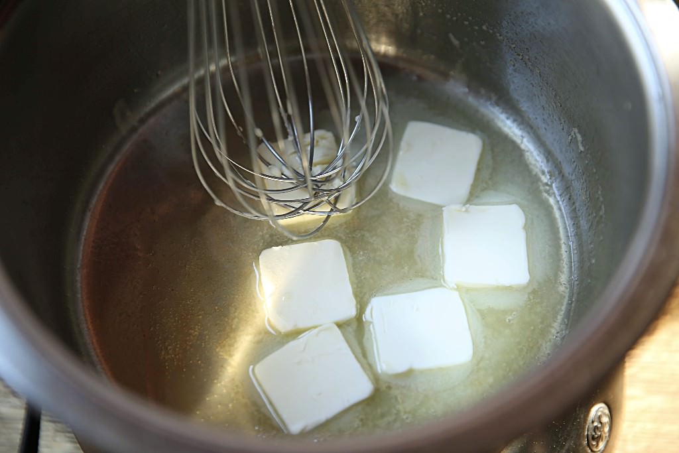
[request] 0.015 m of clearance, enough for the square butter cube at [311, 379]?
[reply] no
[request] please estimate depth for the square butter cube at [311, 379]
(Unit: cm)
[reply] 31.2
